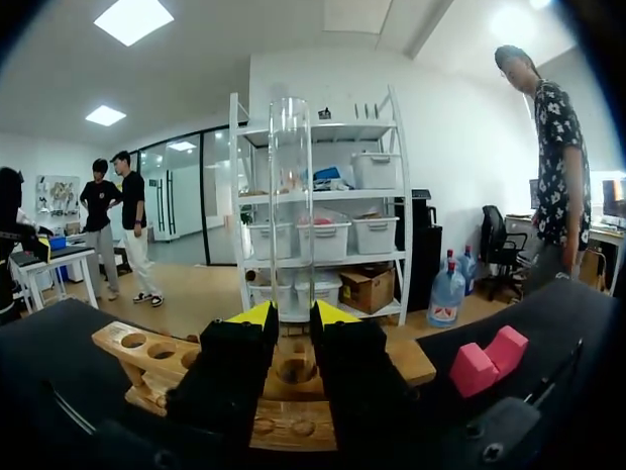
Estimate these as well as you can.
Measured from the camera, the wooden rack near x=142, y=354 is 8.9 cm away.
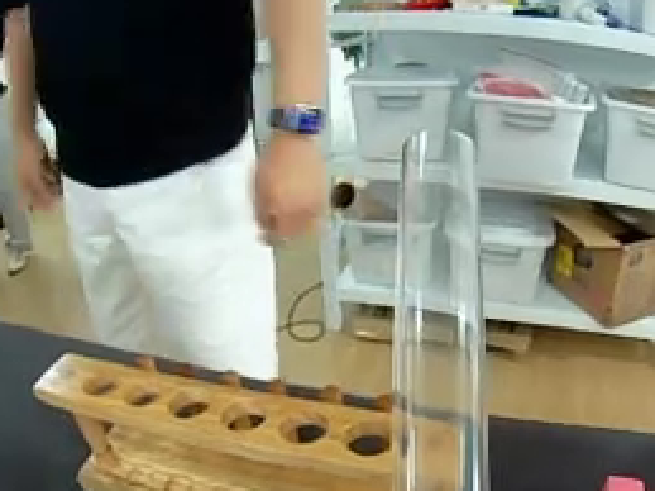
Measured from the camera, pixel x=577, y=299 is 146.3 cm away.
